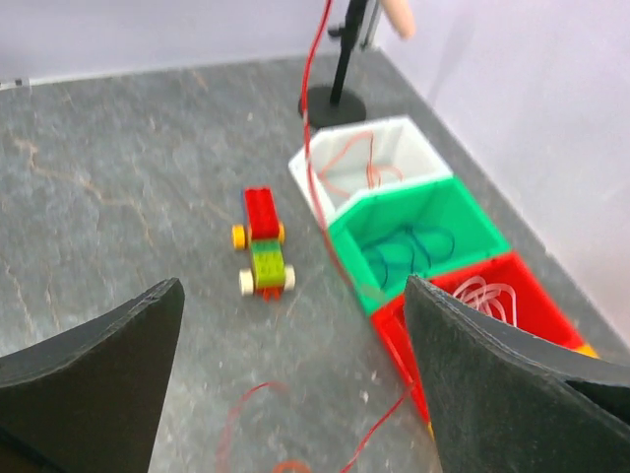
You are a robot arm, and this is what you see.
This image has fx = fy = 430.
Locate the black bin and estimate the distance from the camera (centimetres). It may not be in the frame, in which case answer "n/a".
n/a
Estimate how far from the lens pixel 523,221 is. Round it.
65 centimetres
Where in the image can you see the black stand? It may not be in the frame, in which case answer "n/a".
336,99
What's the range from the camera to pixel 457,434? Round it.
10 centimetres
